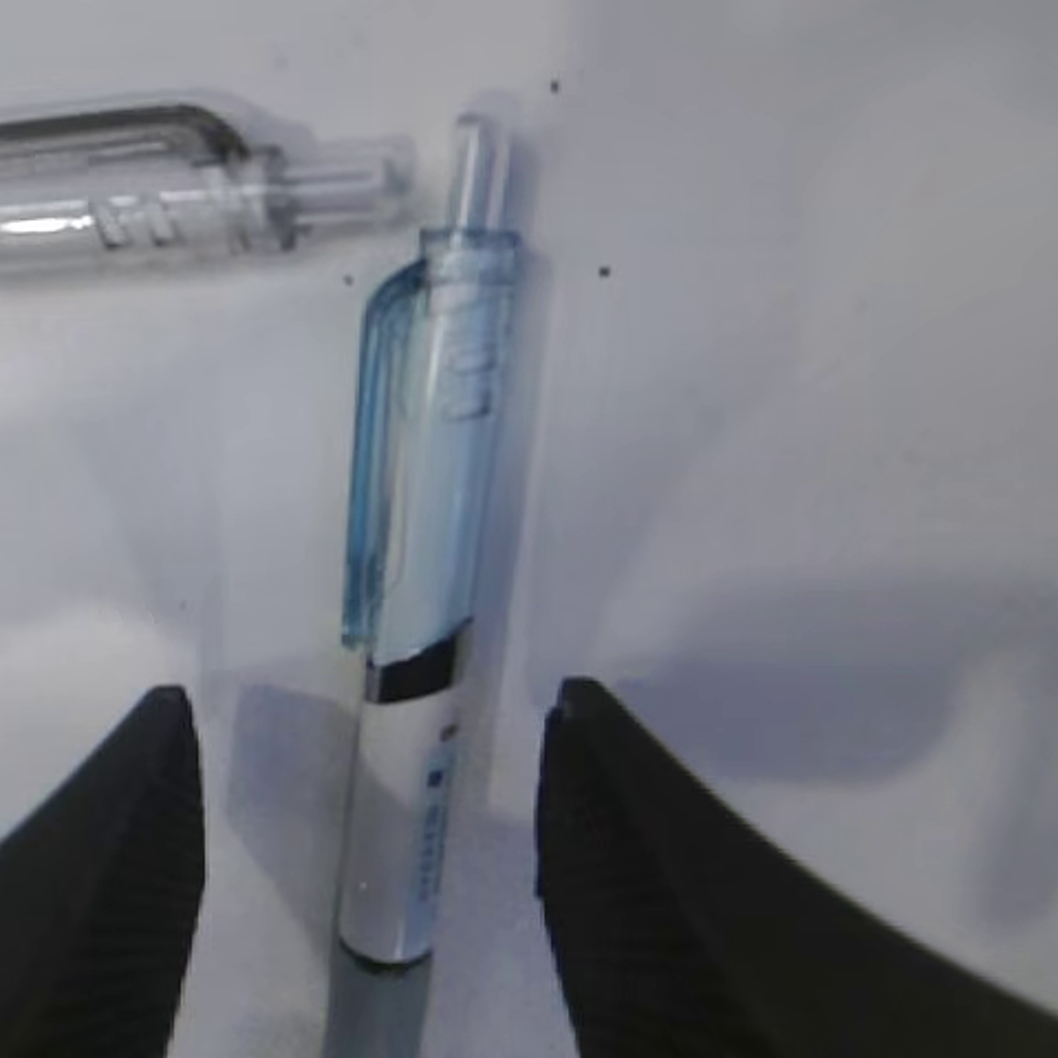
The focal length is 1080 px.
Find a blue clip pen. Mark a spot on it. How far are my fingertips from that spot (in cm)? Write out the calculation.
Where the fingertips would meet: at (366, 713), depth ≈ 12.1 cm
Blue clip pen: at (439, 318), depth ≈ 11.4 cm
Forward = object depth - fingertip depth = 11.4 - 12.1 = -0.7 cm
Right of the fingertips ≈ 0.8 cm
Down from the fingertips ≈ -4.3 cm
Straight-line distance = sqrt(forward^2 + right^2 + down^2) = sqrt((-0.7)^2 + 0.8^2 + (-4.3)^2) = 4.4 cm
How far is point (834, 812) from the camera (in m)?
0.134
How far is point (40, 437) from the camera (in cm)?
12.5
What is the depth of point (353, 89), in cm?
11.7
